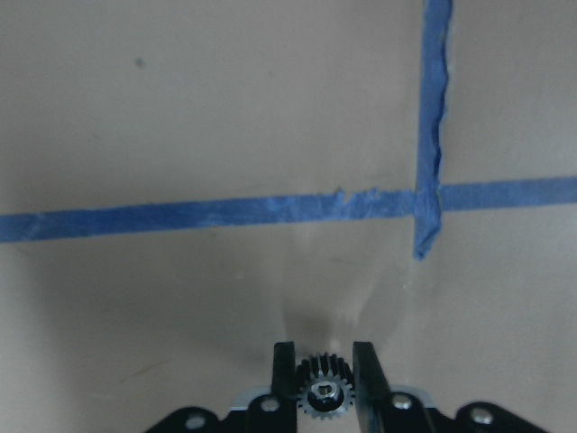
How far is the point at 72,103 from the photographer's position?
0.15 meters

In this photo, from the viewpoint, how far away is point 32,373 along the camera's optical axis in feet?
0.59

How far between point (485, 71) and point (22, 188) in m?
0.18

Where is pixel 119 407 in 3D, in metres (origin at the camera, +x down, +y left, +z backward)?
(0.085, 0.077, -0.185)

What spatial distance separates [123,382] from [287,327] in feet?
0.25

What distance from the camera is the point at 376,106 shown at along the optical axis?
15.5cm

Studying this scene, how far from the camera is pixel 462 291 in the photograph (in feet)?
0.58

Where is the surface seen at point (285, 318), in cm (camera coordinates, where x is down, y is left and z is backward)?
(4.4, 0.3, -17.8)

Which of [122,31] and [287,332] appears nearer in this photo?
[122,31]

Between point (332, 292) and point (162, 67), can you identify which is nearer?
point (162, 67)

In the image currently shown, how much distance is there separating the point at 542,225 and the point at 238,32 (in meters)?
0.14

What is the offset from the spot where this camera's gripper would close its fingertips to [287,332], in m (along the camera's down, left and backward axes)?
(-0.008, 0.014, -0.019)

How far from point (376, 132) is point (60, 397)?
176 millimetres

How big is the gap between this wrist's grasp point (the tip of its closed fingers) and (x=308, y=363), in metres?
0.01

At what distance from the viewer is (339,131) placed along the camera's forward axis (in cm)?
15.7

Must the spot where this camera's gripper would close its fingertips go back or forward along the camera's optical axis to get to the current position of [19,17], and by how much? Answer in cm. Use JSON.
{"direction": "back", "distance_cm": 1.9}

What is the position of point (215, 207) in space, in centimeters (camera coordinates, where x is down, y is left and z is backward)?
(-0.3, 3.0, -16.3)

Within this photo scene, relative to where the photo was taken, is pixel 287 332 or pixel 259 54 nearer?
pixel 259 54

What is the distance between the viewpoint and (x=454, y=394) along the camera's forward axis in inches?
7.53

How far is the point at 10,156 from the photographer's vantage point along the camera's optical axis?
0.15 meters

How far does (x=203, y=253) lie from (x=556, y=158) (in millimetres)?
145

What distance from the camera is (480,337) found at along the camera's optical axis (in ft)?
0.60

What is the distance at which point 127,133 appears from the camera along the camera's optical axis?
154 millimetres

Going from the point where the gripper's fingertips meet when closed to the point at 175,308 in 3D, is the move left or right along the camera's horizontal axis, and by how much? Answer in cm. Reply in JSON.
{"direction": "left", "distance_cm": 6.1}

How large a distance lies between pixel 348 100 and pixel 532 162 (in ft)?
0.25
